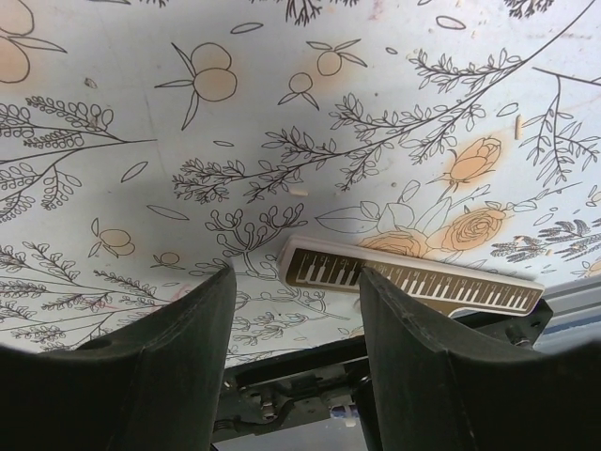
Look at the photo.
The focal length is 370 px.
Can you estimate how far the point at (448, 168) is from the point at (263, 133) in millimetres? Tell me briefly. Just about 68 millimeters.
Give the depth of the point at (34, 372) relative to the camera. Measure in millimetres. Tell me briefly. Estimated at 43 millimeters.
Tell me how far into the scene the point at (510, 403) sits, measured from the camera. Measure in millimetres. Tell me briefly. About 49 millimeters.
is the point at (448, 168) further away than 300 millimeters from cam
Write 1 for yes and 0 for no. 0
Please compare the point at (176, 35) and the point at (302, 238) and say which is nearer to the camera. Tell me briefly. The point at (176, 35) is the nearer one.
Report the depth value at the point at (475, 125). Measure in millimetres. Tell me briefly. 120 millimeters from the camera.
